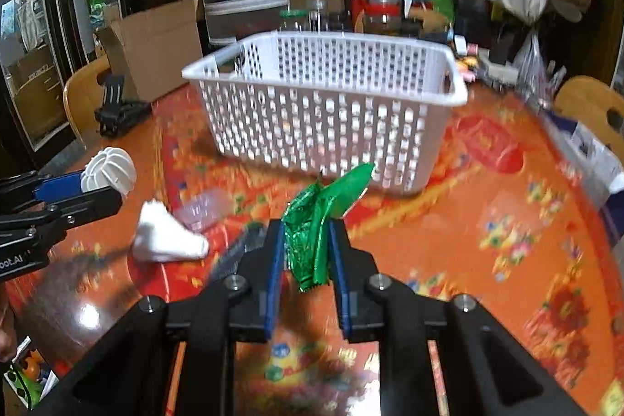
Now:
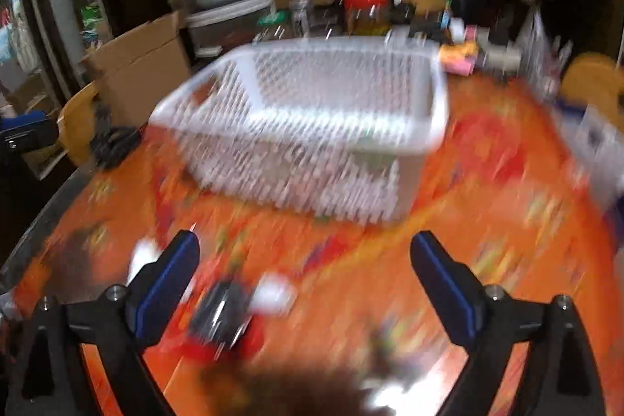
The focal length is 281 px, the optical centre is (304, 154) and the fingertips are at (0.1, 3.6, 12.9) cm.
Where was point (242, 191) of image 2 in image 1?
[261, 157]
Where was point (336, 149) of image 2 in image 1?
[365, 103]
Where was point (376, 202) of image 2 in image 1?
[398, 164]
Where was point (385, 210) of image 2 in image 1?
[406, 175]
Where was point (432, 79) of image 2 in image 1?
[448, 66]
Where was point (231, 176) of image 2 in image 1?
[254, 138]
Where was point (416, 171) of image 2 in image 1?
[439, 135]
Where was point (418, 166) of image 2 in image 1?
[441, 130]
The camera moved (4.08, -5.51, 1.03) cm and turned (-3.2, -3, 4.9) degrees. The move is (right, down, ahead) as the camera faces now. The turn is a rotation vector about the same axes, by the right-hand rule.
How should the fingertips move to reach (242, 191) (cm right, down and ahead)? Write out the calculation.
Match in image 1: (261, 157)
Lens distortion: small
Without the rotation = (261, 157) rotated by (3.2, 3, -4.9) degrees = (276, 144)
Parallax in y = 144 - 191 = -47 px
Pixels from centre = 144 - 154 = -10 px
Depth = (focal length * move down - pixels from centre * move ahead) / parallax = (281 * (-5.51) - (-10) * 1.03) / (-47) = (-1548.31 - (-10.3)) / (-47) = -1538.01 / (-47) = 32.7 cm
Right of the camera: about -7.4 cm
Down from the camera: about 4.5 cm
Offset = (right, down, depth) - fingertips = (-7.4, 4.5, 32.7) - (0.1, 3.6, 12.9) = (-7.5, 0.9, 19.8) cm
Would closing now pinch that exact spot? no
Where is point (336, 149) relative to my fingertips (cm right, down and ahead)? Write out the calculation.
Match in image 1: (365, 103)
Lens distortion: small
Without the rotation = (365, 103) rotated by (3.2, 3, -4.9) degrees = (376, 80)
Parallax in y = 80 - 149 = -69 px
Pixels from centre = 80 - 154 = -74 px
Depth = (focal length * move down - pixels from centre * move ahead) / parallax = (281 * (-5.51) - (-74) * 1.03) / (-69) = (-1548.31 - (-76.22)) / (-69) = -1472.09 / (-69) = 21.3 cm
Right of the camera = (x - centre x) * depth / focal length = (336 - 304) * 21.3 / 281 = 2.4 cm
Down from the camera = (y - centre y) * depth / focal length = (149 - 154) * 21.3 / 281 = -0.4 cm
Offset = (right, down, depth) - fingertips = (2.4, -0.4, 21.3) - (0.1, 3.6, 12.9) = (2.3, -4.0, 8.4) cm
Would closing now pinch that exact spot? no
